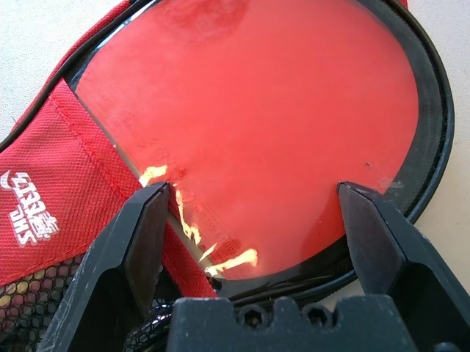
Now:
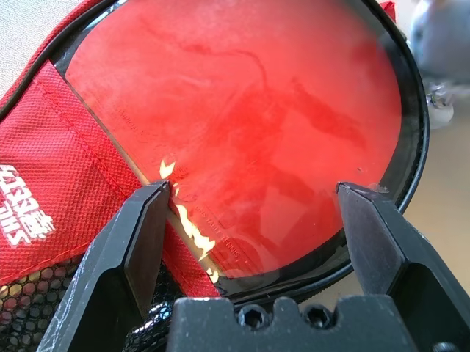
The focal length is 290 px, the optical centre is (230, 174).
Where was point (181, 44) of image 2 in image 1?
[183, 50]
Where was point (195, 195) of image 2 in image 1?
[194, 196]
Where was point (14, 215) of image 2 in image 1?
[24, 217]
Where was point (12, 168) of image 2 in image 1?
[26, 175]
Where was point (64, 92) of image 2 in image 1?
[73, 105]
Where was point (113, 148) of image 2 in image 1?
[115, 152]
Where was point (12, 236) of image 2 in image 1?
[22, 236]
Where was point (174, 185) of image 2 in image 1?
[173, 185]
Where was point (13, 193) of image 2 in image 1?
[25, 198]
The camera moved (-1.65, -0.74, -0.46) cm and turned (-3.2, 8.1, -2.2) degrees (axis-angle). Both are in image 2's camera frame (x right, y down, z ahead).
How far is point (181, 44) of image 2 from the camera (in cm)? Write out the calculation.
Match in image 1: (183, 50)
Lens distortion: small
With the camera's turn undone = (183, 50) rotated by (3.2, -8.1, 2.2) degrees = (143, 23)
Disparity in x = 143 - 181 = -38 px
Pixels from centre = 143 - 230 = -87 px
Depth = (focal length * move right - pixels from centre * move ahead) / disparity = (290 * (-1.65) - (-87) * (-0.46)) / (-38) = (-478.5 - 40.02) / (-38) = -518.52 / (-38) = 13.6 cm
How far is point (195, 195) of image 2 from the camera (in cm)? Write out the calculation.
Match in image 1: (194, 196)
Lens distortion: small
With the camera's turn undone = (194, 196) rotated by (3.2, -8.1, 2.2) degrees = (151, 178)
Disparity in x = 151 - 195 = -44 px
Pixels from centre = 151 - 230 = -79 px
Depth = (focal length * move right - pixels from centre * move ahead) / disparity = (290 * (-1.65) - (-79) * (-0.46)) / (-44) = (-478.5 - 36.34) / (-44) = -514.84 / (-44) = 11.7 cm
